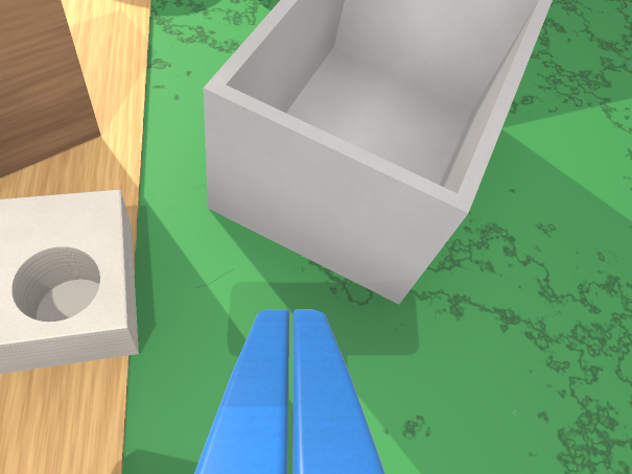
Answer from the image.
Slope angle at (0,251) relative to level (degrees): 0°
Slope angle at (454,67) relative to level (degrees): 90°
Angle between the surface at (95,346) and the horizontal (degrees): 90°
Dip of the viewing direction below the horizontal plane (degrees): 58°
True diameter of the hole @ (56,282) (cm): 3 cm
